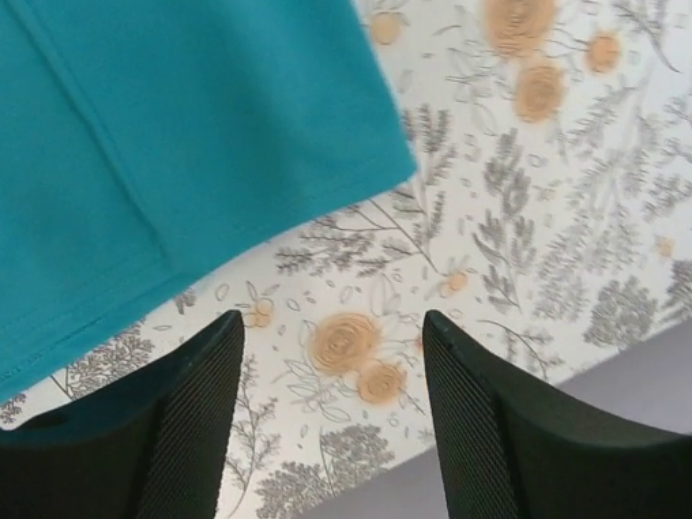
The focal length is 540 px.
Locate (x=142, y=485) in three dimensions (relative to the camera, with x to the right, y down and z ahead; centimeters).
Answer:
(-2.8, 3.1, 7.2)

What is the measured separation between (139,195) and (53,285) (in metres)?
0.052

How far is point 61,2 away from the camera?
178 mm

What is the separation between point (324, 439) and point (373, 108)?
0.193 meters

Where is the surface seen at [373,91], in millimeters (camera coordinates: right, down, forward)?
(11, -69, 220)

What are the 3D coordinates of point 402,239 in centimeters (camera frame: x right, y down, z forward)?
(2.8, -1.0, 27.1)

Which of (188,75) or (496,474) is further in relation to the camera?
(188,75)

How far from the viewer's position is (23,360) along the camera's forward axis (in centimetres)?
22.6

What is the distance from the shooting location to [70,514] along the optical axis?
0.184ft

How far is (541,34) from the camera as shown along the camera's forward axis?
246 millimetres

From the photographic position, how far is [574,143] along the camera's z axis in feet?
0.922

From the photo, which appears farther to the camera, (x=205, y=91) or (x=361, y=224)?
(x=361, y=224)

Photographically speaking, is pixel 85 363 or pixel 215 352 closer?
pixel 215 352

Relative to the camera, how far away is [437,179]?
0.262 m

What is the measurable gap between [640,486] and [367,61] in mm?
194

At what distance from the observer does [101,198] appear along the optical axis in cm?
20.9

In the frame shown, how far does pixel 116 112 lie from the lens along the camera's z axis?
19.8 cm

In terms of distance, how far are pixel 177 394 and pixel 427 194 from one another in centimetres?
19.6

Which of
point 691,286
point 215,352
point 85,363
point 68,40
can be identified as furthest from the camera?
point 691,286

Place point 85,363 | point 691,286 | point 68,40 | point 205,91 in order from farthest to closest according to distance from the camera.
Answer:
point 691,286, point 85,363, point 205,91, point 68,40

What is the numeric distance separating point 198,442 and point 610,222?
0.289m

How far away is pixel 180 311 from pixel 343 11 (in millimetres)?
147

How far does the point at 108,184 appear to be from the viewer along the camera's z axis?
0.684 feet
